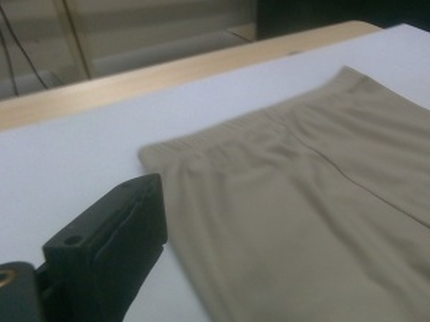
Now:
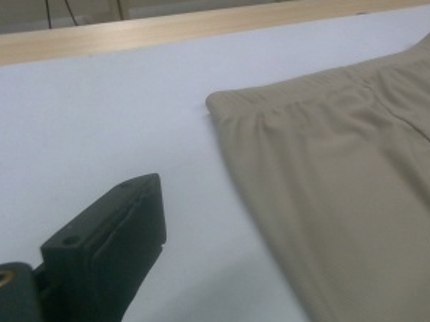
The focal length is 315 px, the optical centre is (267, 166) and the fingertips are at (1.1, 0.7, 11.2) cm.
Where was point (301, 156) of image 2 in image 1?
[219, 192]
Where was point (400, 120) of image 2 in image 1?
[309, 149]
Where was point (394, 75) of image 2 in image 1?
[306, 111]
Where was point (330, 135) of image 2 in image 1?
[247, 169]
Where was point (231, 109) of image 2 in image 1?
[158, 159]
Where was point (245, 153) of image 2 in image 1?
[169, 195]
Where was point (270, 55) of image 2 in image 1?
[199, 104]
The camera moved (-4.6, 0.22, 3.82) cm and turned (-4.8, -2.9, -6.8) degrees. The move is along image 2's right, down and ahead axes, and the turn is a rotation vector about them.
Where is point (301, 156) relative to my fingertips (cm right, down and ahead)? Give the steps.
Match in image 1: (219, 192)
Lens distortion: small
Corrected for the turn = (219, 192) rotated by (4.8, 2.9, 6.8) degrees = (234, 161)
Shift in x = 234 - 301 = -67 px
Pixels from centre = 234 - 267 = -33 px
Depth = (focal length * move right - pixels from centre * move ahead) / shift = (315 * (-4.6) - (-33) * 3.82) / (-67) = (-1449 - (-126.06)) / (-67) = -1322.94 / (-67) = 19.7 cm
Right of the camera = (x - centre x) * depth / focal length = (301 - 267) * 19.7 / 315 = 2.1 cm
Down from the camera = (y - centre y) * depth / focal length = (156 - 166) * 19.7 / 315 = -0.6 cm
From the fingertips = (right, down, depth) - fingertips = (2.1, -0.6, 19.7) - (1.1, 0.7, 11.2) = (1.0, -1.3, 8.5) cm
Between the fingers? no
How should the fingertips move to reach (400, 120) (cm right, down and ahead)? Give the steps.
Match in image 1: (309, 149)
Lens distortion: small
Corrected for the turn = (309, 149) rotated by (4.8, 2.9, 6.8) degrees = (329, 128)
Shift in x = 329 - 400 = -71 px
Pixels from centre = 329 - 267 = 62 px
Depth = (focal length * move right - pixels from centre * move ahead) / shift = (315 * (-4.6) - 62 * 3.82) / (-71) = (-1449 - 236.84) / (-71) = -1685.84 / (-71) = 23.7 cm
Right of the camera = (x - centre x) * depth / focal length = (400 - 267) * 23.7 / 315 = 10.0 cm
Down from the camera = (y - centre y) * depth / focal length = (120 - 166) * 23.7 / 315 = -3.5 cm
From the fingertips = (right, down, depth) - fingertips = (10.0, -3.5, 23.7) - (1.1, 0.7, 11.2) = (8.9, -4.2, 12.5) cm
Between the fingers? no
